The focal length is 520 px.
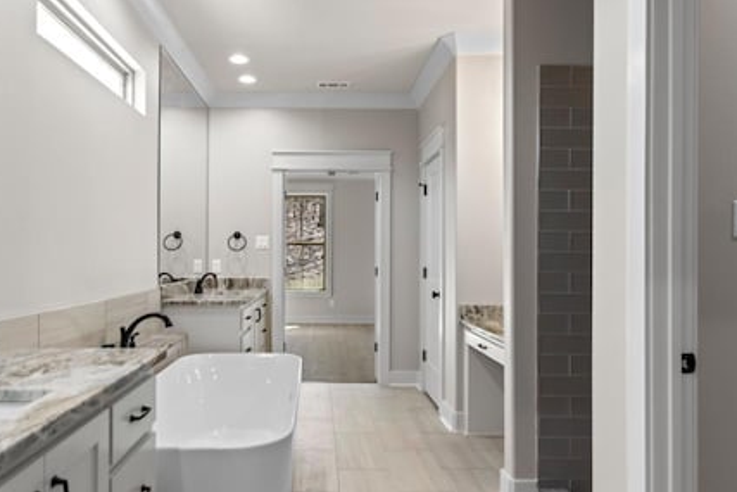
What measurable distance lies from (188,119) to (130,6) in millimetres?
1587

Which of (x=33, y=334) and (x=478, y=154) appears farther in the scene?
(x=478, y=154)

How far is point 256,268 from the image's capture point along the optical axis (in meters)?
4.75

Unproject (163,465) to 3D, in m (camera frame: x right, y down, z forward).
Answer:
(-0.69, 0.74, 1.69)

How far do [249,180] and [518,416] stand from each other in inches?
125

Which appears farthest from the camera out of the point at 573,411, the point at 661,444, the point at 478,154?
the point at 478,154

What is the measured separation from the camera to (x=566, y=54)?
8.93 feet

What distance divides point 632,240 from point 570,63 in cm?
149

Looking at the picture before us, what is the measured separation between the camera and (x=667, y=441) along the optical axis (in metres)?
1.45

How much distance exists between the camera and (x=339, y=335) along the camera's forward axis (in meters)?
7.76

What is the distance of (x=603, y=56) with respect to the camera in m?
1.79

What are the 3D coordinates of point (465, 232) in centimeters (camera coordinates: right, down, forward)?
(64, -9, 367)

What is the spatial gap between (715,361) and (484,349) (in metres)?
1.60

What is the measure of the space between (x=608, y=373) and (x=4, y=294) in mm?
1990

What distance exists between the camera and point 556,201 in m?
2.77

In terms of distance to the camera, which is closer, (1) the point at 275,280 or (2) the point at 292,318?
(1) the point at 275,280

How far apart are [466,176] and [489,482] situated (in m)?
1.93

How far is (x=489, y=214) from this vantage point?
12.1 ft

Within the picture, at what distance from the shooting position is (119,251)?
2.64 metres

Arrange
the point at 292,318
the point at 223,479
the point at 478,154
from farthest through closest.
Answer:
the point at 292,318, the point at 478,154, the point at 223,479

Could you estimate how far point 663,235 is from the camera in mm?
1473

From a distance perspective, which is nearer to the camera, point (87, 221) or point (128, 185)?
point (87, 221)

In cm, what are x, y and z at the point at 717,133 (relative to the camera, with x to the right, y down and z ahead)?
(102, -33, 167)
